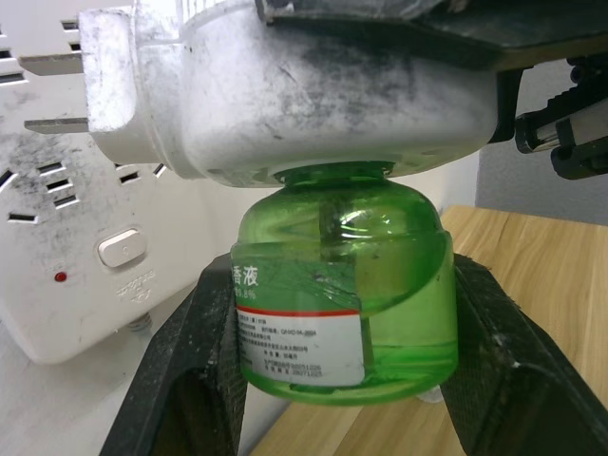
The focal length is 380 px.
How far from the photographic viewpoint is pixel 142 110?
6.2cm

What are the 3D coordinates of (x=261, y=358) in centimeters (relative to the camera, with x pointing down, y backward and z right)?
(2.3, -6.6, -0.7)

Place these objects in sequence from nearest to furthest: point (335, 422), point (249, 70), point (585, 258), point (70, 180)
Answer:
1. point (249, 70)
2. point (70, 180)
3. point (335, 422)
4. point (585, 258)

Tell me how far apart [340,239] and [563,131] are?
89 millimetres

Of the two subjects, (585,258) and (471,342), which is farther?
(585,258)

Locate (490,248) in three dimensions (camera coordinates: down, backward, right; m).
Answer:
(0.029, -0.468, 0.234)

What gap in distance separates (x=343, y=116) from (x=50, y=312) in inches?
5.85

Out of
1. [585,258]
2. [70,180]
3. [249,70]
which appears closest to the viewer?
[249,70]

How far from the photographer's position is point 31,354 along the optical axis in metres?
0.145

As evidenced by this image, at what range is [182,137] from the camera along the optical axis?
0.063m

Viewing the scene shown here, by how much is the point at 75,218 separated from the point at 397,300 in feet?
0.444

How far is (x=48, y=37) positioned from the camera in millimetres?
128

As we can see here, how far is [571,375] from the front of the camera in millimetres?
56

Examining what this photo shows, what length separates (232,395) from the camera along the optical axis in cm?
6.4

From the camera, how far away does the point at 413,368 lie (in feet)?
0.200

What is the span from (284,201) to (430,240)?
1.03 inches

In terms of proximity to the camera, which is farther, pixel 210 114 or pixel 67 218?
pixel 67 218

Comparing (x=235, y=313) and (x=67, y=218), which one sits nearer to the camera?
(x=235, y=313)

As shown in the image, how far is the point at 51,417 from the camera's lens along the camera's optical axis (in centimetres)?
17.2

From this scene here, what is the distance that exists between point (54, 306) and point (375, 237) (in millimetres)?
141

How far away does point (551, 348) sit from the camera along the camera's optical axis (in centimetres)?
5.9

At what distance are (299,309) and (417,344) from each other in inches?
0.80

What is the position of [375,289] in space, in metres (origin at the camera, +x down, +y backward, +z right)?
(0.010, -0.060, 0.011)
